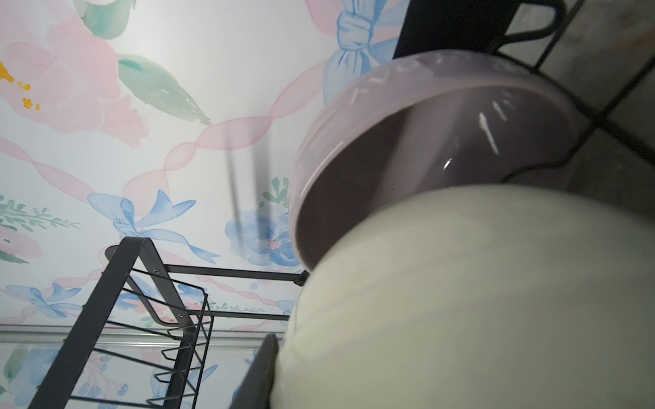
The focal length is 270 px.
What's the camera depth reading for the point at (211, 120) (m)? 0.273m
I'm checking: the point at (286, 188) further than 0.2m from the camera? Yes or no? yes
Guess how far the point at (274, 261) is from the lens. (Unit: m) 0.460m
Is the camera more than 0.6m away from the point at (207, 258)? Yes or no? no
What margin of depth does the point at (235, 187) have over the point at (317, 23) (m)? 0.125m
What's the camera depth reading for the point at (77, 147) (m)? 0.291m
